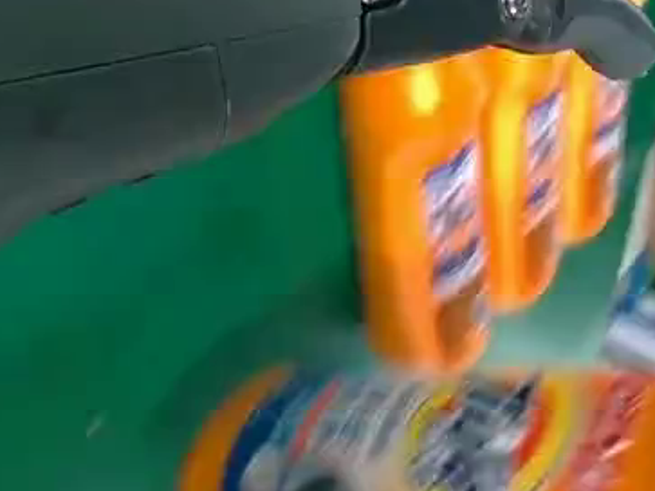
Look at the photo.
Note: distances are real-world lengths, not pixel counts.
I want to know how far the spot at pixel (202, 416) is from the spot at pixel (168, 490).
Estimated: 0.042 m.
Quick check: how far is the spot at pixel (410, 215) from the spot at pixel (183, 443)?
Roughly 0.165 m.
Distance of the spot at pixel (202, 416) from the lens?
Estimated at 0.420 m.
Estimate depth: the spot at pixel (183, 443).
That's 0.414 m.
Give the depth of the spot at pixel (168, 490) relative to the camera.
I'd estimate 0.421 m.
Distance of the spot at pixel (410, 215) from camera < 0.17 m?
No.
